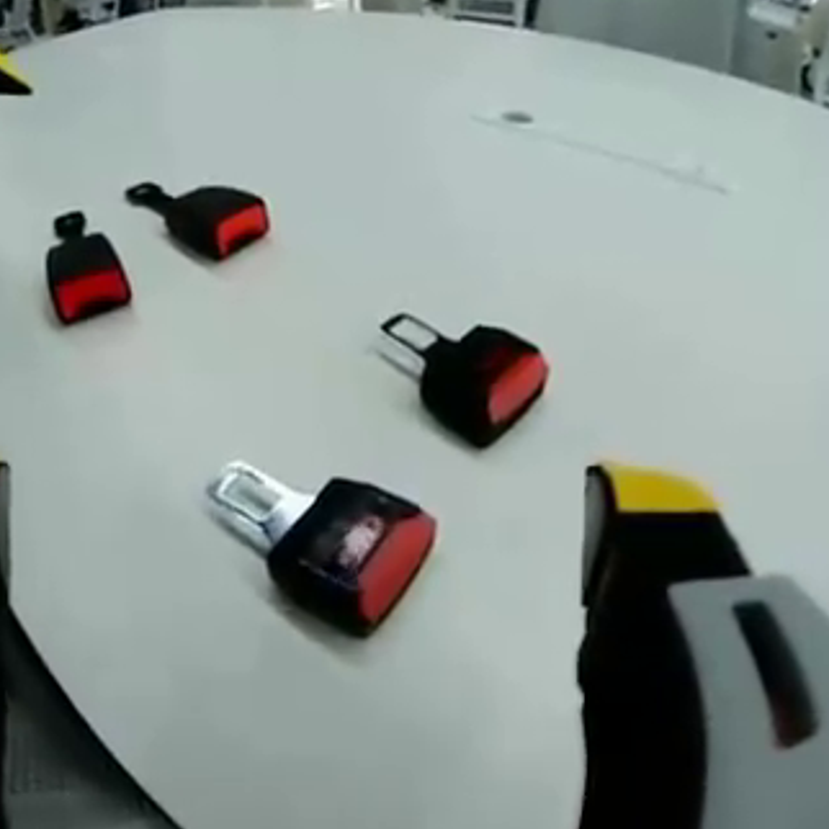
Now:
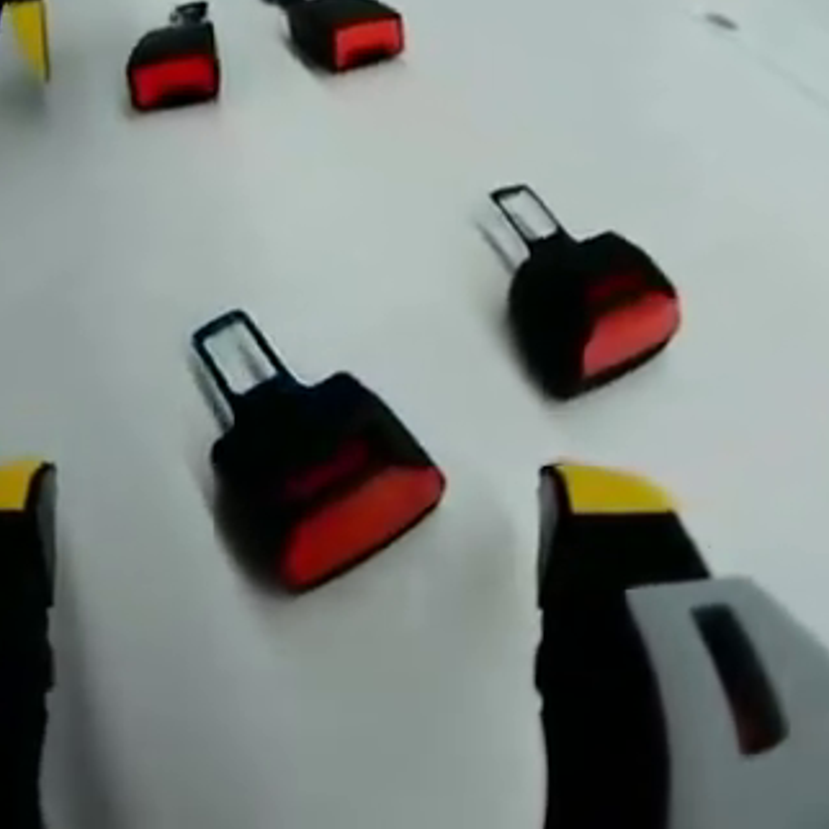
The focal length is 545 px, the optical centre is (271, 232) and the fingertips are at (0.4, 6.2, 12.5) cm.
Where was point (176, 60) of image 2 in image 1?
[89, 274]
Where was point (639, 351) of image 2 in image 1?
[525, 399]
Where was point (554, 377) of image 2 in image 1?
[473, 434]
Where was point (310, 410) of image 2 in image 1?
[322, 509]
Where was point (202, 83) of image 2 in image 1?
[117, 291]
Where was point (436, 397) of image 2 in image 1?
[397, 477]
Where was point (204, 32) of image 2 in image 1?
[98, 242]
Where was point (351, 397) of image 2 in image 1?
[348, 490]
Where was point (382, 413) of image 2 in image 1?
[375, 492]
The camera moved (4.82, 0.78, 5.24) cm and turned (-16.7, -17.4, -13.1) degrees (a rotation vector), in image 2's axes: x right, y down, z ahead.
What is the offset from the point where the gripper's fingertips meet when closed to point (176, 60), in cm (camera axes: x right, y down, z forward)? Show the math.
Match in image 1: (89, 274)
Lens distortion: small
Corrected for the turn = (89, 274) rotated by (16.7, 17.4, 13.1) degrees = (272, 92)
Parallax in x = 272 - 176 = 96 px
Pixels from centre = 272 - 271 = 1 px
Depth = (focal length * move right - pixels from centre * move ahead) / parallax = (545 * 4.82 - 1 * 5.24) / 96 = (2626.9 - 5.24) / 96 = 2621.66 / 96 = 27.3 cm
Right of the camera ~ -5.0 cm
Down from the camera ~ -9.0 cm
From the fingertips = (right, down, depth) - fingertips = (-5.0, -9.0, 27.3) - (0.4, 6.2, 12.5) = (-5.4, -15.2, 14.8) cm
Between the fingers? no
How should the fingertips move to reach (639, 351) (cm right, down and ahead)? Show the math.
Match in image 1: (525, 399)
Lens distortion: too large to triangulate
Depth ~ 14.1 cm
Right of the camera ~ 11.6 cm
Down from the camera ~ 3.8 cm
From the fingertips = (right, down, depth) - fingertips = (11.6, 3.8, 14.1) - (0.4, 6.2, 12.5) = (11.2, -2.4, 1.6) cm
Between the fingers? no
